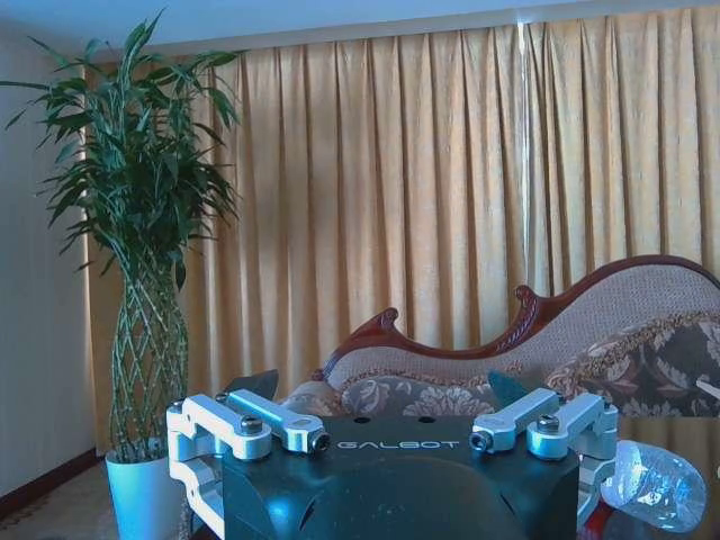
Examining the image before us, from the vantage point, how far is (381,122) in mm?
2425

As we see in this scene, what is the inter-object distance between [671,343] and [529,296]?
51.4cm

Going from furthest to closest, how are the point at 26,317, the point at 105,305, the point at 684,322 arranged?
the point at 105,305
the point at 26,317
the point at 684,322

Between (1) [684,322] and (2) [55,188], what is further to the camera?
(2) [55,188]

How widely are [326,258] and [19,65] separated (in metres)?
1.792

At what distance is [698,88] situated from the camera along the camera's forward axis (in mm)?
2265

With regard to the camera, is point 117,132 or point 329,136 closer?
point 117,132

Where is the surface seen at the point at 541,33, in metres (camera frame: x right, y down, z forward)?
(0.961, -1.297, 2.343)

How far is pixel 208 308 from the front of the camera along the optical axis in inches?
99.19

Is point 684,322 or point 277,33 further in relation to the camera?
point 277,33

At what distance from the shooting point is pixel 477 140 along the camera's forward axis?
2.360 m

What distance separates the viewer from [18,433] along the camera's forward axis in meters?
2.115

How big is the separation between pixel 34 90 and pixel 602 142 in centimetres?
292.7

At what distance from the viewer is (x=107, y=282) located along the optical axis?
2559 millimetres

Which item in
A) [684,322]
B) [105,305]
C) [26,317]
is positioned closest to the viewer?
[684,322]

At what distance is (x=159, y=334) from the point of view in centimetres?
182.6

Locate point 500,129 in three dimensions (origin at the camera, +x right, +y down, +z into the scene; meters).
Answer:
(0.734, -0.776, 2.340)

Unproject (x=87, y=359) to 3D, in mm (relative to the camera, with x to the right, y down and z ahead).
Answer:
(-1595, 485, 2554)

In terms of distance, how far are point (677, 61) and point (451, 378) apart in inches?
81.31

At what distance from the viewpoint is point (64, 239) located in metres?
2.392

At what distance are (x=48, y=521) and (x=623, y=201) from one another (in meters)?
3.164

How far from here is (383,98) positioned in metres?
2.422

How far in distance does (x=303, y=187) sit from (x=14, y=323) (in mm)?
1569
